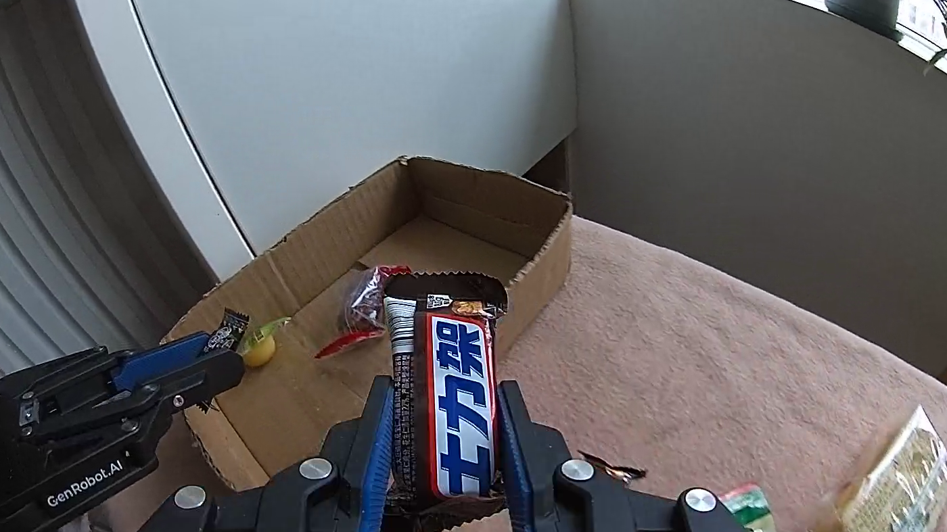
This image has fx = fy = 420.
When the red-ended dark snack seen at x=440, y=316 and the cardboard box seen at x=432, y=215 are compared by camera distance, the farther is the cardboard box.
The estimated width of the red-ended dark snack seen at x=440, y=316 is 2.7 centimeters.
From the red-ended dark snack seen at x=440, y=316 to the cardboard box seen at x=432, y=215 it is 25.8 centimeters.
